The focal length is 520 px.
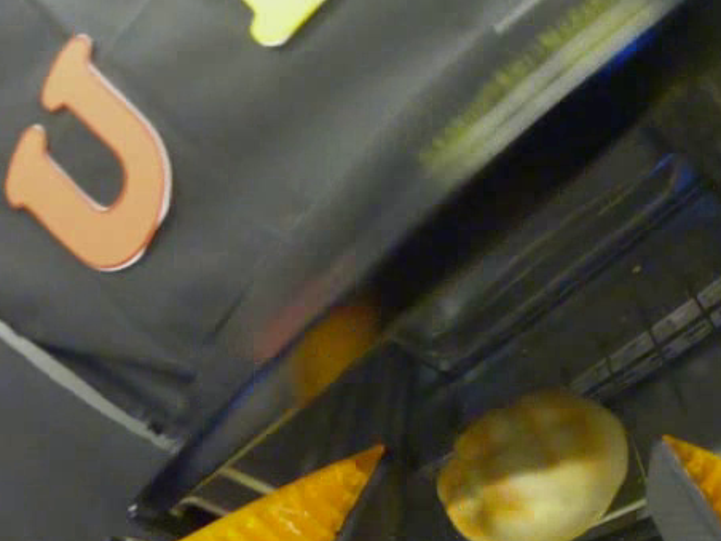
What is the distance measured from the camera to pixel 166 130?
0.577 m

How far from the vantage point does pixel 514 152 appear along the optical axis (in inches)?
3.01

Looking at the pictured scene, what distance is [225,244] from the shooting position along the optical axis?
628 millimetres

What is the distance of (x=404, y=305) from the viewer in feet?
0.315

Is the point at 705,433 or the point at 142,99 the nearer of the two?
the point at 705,433

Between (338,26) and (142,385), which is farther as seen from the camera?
(142,385)

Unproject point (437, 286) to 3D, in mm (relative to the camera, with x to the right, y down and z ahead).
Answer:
(14, 3, 92)

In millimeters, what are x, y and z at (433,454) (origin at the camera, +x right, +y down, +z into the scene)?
(38, 125, 287)

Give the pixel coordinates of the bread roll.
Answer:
(533, 469)

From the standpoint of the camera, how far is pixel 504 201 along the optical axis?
81 millimetres

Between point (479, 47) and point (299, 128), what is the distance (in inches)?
8.50

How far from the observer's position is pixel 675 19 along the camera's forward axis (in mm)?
59

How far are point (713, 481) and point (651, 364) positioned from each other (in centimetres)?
14.6

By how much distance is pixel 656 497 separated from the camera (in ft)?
0.359

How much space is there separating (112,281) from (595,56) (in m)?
0.767

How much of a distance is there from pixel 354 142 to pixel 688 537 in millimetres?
514

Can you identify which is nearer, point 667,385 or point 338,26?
point 667,385

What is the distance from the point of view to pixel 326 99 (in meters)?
0.522
